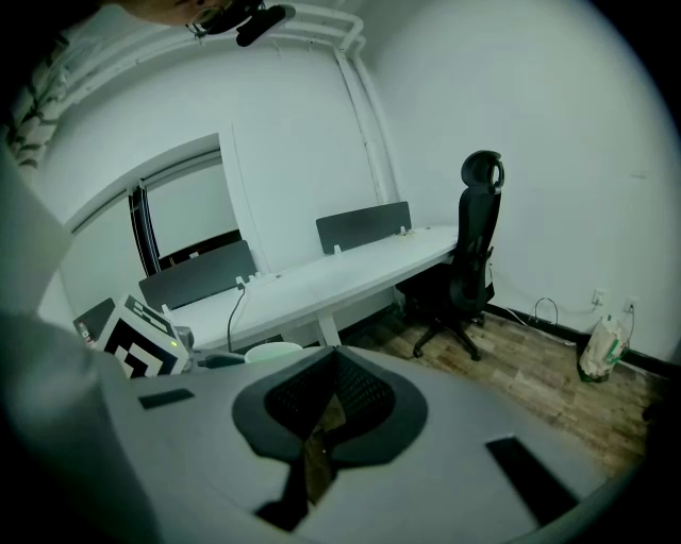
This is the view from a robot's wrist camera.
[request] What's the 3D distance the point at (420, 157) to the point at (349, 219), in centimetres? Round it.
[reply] 82
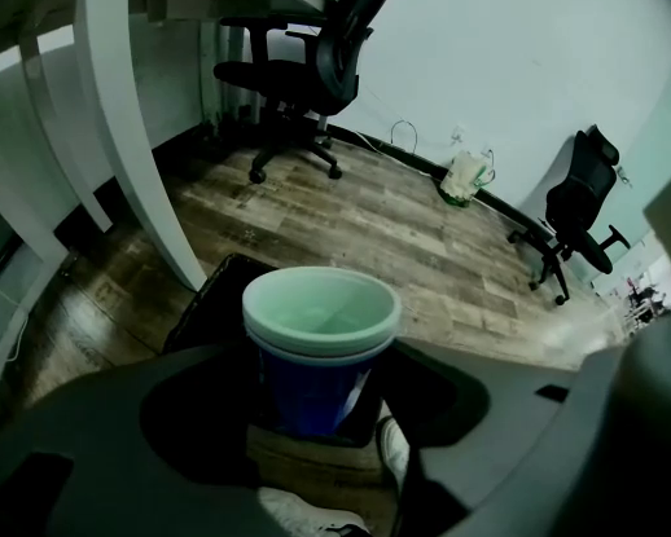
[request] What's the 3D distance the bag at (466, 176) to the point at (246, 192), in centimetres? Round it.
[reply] 123
